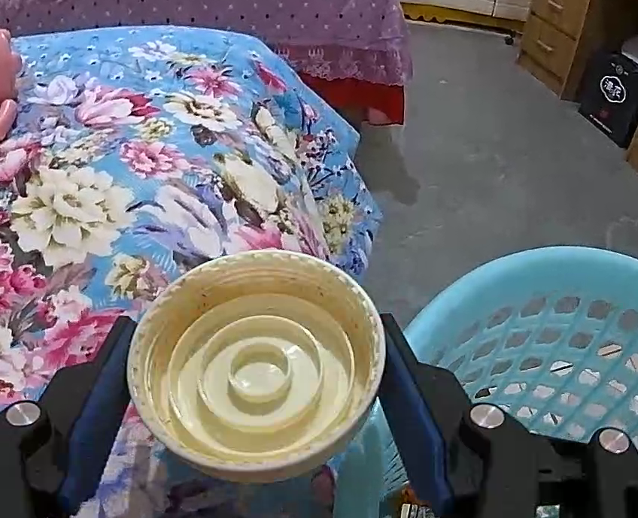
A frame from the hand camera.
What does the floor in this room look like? The floor is plain grey and looks smooth, like concrete.
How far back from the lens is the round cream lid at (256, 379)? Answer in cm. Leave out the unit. 10.4
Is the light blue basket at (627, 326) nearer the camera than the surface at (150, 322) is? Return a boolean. False
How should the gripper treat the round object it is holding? Keep a steady, gentle grip on its sides so that it doesn't slip or get squashed.
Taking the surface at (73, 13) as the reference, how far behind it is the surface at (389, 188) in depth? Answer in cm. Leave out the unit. 36.5
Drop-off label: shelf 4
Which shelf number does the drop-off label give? The label gives shelf 4.
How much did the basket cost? The photo can't show what the basket cost, so I can't tell.
